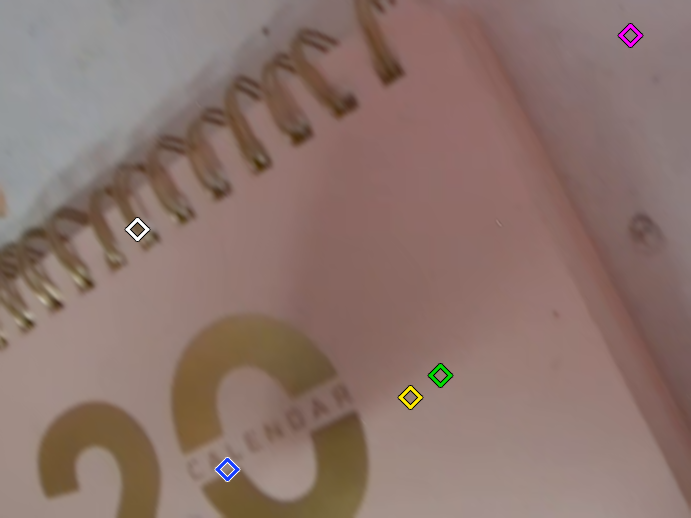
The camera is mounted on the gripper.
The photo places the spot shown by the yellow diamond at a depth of 0.120 metres.
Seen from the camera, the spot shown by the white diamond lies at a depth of 0.138 metres.
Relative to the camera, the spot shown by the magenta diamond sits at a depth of 0.089 metres.
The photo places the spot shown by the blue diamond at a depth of 0.143 metres.
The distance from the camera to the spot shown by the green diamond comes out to 0.116 metres.
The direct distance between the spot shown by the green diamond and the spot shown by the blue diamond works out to 0.047 metres.
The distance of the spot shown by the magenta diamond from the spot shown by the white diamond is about 0.090 metres.
